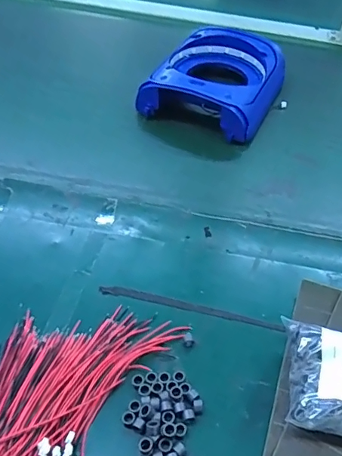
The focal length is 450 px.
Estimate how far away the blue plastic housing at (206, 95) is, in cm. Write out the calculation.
Opposite edges: (158, 67), (275, 100)
Real span: about 18.4 cm
Span in pixels = sqrt((275 - 158)^2 + (100 - 67)^2) = 122 px
Distance = focal length * real span / span in pixels = 450 * 18.4 / 122 = 67.9 cm
